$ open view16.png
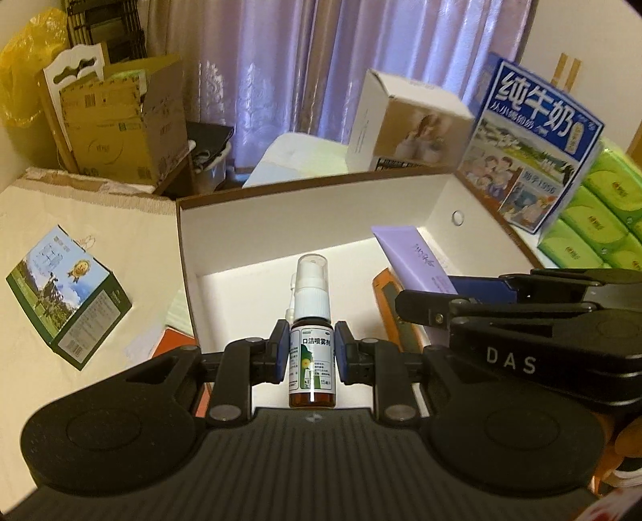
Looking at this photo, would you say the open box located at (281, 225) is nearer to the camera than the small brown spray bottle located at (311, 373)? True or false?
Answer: false
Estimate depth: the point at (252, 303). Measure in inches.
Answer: 12.6
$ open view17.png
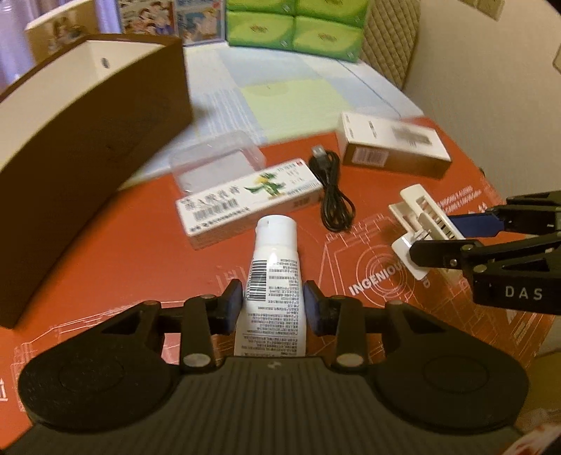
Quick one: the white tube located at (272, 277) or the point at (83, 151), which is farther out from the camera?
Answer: point at (83, 151)
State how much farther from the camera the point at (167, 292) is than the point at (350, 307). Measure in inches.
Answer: 4.1
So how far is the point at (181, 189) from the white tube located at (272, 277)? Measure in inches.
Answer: 6.0
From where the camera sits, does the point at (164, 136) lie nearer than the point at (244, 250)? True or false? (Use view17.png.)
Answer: false
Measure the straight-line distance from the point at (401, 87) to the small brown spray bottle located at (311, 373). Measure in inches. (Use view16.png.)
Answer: 14.5
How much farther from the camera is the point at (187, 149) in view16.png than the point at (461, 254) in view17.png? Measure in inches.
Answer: 37.5
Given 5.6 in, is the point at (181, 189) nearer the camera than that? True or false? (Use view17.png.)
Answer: false
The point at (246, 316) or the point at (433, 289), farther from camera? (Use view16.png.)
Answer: point at (246, 316)
